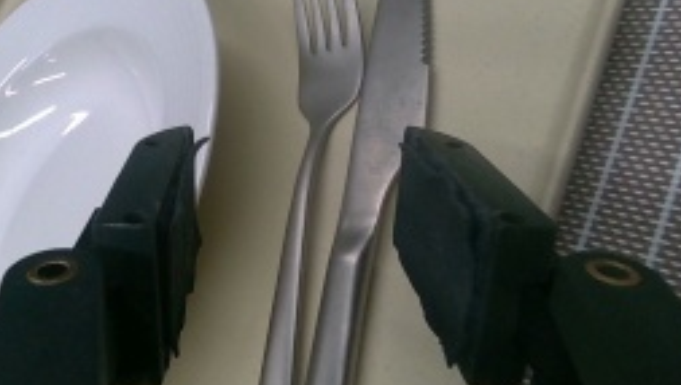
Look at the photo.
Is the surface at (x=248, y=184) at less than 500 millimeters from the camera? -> yes
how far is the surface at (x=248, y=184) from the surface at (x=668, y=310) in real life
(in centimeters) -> Approximately 13.2 centimeters.
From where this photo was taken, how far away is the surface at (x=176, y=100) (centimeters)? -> Looks like 17.9 centimeters.
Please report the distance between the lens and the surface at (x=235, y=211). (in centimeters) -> Approximately 18.3 centimeters.
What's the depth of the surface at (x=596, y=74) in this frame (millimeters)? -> Roughly 133 millimeters.
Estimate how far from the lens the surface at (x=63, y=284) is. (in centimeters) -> Somewhere near 6.7 centimeters.
